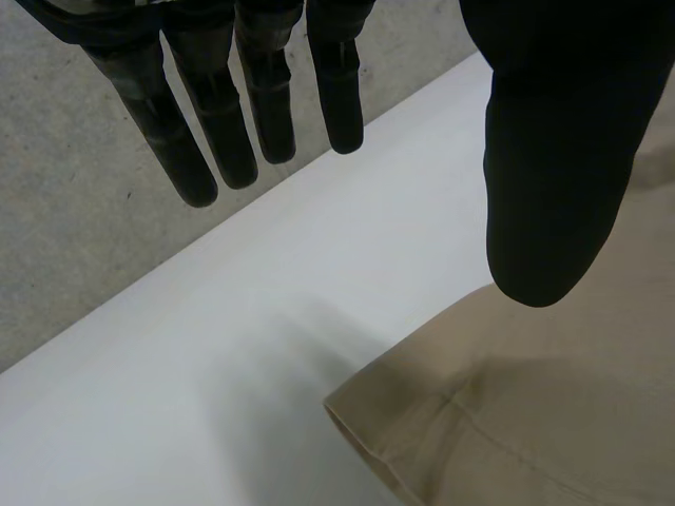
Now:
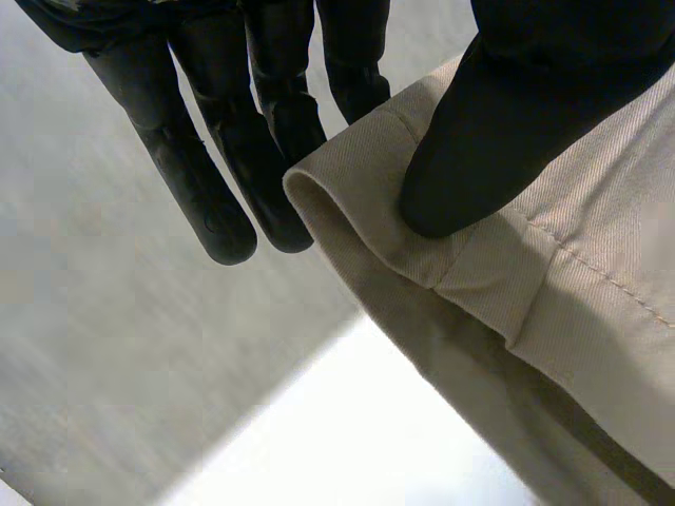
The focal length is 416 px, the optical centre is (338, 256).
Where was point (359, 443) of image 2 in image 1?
[260, 282]
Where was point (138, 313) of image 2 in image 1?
out of view
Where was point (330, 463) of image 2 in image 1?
[219, 305]
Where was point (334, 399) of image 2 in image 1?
[235, 247]
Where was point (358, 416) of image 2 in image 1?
[262, 258]
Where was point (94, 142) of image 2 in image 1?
out of view
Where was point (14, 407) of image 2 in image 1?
out of view
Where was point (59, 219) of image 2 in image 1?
out of view
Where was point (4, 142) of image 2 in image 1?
out of view
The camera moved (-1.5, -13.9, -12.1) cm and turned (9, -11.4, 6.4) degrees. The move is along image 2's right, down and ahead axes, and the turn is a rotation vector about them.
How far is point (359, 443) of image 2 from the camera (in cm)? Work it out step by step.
Same point in image 1: (260, 282)
Lens distortion: small
With the camera's turn undone = (260, 282) rotated by (-9, 11.4, -6.4) degrees = (350, 352)
Shift in y = 352 - 443 = -91 px
Pixels from centre = 352 - 256 = 96 px
Depth = (focal length · move down - pixels from centre · move ahead) / shift = (416 · (-13.9) - 96 · (-12.1)) / (-91) = (-5782.4 - (-1161.6)) / (-91) = -4620.8 / (-91) = 50.8 cm
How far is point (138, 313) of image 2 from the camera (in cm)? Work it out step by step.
Same point in image 1: out of view, so can't triangulate
Depth ≈ 65.0 cm
